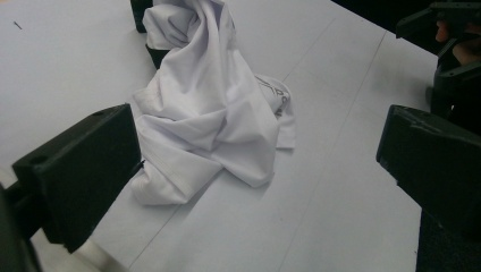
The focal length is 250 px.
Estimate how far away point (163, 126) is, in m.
0.201
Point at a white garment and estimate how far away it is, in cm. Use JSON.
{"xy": [208, 124], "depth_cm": 19.8}
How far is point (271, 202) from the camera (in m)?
0.221
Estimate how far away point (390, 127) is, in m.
0.082
